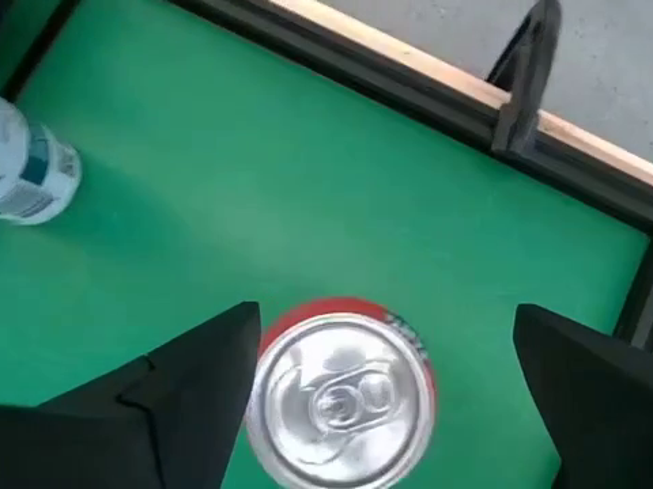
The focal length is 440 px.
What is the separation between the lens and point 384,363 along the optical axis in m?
0.136

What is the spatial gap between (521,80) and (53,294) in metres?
0.298

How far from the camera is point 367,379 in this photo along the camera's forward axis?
135 mm

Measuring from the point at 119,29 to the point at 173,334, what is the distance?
198 mm

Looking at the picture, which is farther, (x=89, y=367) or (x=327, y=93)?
(x=327, y=93)

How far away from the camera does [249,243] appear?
266mm

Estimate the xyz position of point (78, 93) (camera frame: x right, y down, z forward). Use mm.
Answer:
(-154, -94, 281)

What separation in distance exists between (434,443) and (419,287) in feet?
0.293

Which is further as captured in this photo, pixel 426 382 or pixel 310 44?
pixel 310 44

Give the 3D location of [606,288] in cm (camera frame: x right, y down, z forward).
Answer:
(17.2, 2.7, 26.1)

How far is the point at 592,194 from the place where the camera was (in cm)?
26.4

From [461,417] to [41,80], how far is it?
0.327 m

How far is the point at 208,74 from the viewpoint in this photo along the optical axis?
0.283 meters

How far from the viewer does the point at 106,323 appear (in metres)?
0.259

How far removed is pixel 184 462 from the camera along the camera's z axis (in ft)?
0.228

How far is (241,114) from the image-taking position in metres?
0.279

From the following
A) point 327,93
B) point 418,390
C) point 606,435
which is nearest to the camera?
point 606,435

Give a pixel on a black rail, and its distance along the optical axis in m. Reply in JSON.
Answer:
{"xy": [453, 101], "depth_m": 0.265}
